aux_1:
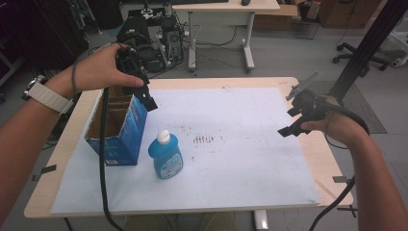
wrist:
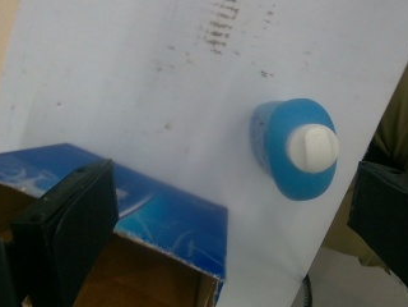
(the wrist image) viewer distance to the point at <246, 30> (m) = 0.355
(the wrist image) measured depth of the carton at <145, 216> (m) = 0.267
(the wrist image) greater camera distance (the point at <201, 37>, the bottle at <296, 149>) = point at <201, 37>
